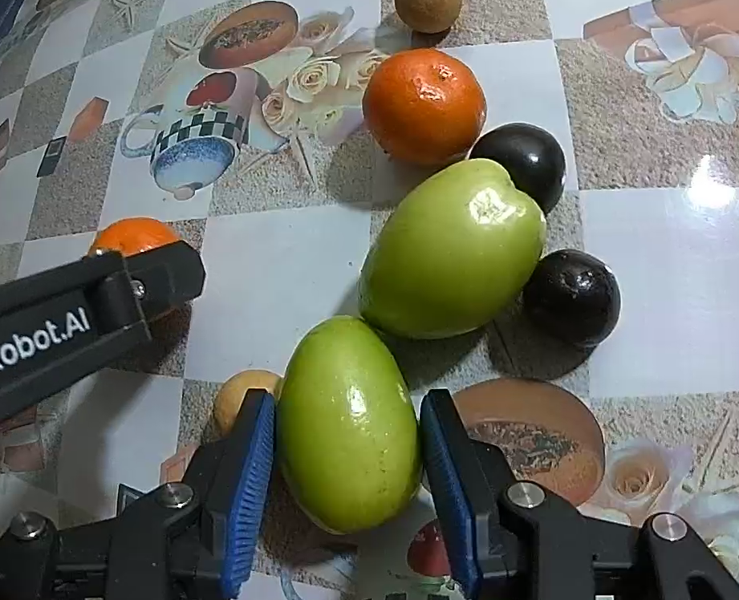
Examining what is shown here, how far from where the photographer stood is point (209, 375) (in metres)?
0.162

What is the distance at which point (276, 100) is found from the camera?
18.1 cm

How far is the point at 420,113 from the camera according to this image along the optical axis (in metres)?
0.130

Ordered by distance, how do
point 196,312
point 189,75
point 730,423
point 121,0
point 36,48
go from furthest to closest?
point 36,48 > point 121,0 > point 189,75 > point 196,312 > point 730,423

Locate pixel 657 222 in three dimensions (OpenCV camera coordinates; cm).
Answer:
(8.6, -2.2, 12.7)

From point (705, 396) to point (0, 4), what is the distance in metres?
0.707

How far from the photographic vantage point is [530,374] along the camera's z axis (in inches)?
5.14

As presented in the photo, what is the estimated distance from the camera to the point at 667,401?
116 mm

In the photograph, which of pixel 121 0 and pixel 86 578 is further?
pixel 121 0

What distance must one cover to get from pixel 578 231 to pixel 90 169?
0.221m

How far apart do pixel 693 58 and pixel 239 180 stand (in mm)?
177

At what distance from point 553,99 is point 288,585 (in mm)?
178

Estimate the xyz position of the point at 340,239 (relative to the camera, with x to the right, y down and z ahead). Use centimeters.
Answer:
(-0.9, -2.0, 15.9)

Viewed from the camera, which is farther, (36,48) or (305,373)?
(36,48)

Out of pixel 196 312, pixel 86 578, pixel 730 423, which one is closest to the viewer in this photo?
pixel 86 578

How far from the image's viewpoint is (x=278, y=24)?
0.194 meters

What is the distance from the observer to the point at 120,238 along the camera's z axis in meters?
0.146

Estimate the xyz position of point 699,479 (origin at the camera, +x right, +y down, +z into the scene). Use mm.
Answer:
(92, 50, 107)

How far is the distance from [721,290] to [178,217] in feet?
0.637

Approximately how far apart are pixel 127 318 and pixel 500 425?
0.324ft

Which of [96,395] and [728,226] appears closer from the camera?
[728,226]

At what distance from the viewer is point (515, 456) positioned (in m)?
0.127

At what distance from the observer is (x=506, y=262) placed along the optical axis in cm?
10.8
